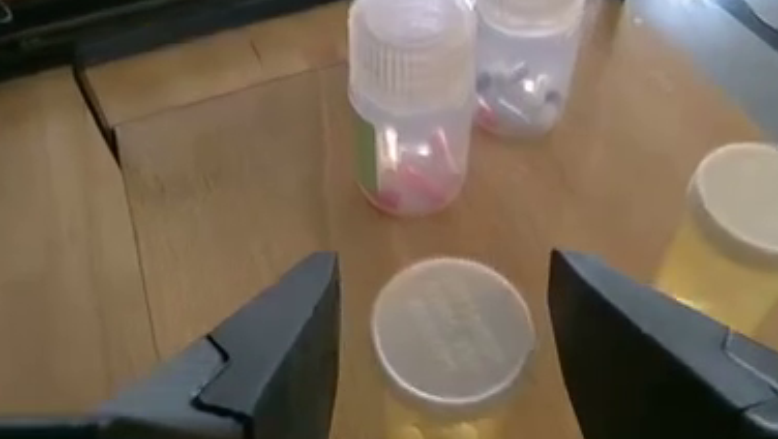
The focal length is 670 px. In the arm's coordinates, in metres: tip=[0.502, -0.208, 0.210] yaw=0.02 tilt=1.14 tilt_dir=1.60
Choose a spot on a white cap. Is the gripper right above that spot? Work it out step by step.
White cap: pixel (450, 322)
Going straight down, the gripper lands at: (454, 288)
Offset right in the image ≈ -0.001 m
Offset up in the image ≈ -0.006 m
Image right, in the arm's axes = (cos(yaw), sin(yaw)) = (cos(0.02), sin(0.02)) = (1.000, 0.020)
Image up, in the arm's axes = (-sin(yaw), cos(yaw)) = (-0.020, 1.000)
Move = offset right · image right + offset up · image up = -0.001 · (1.000, 0.020) + (-0.006) · (-0.020, 1.000) = (-0.001, -0.006) m
Target = tip + move = (0.502, -0.208) + (-0.001, -0.006) = (0.501, -0.214) m
Distance to move = √((-0.001)² + (-0.006)²) = 0.006 m
Lined up (within 0.02 m)? 0.006 < 0.02, so yes
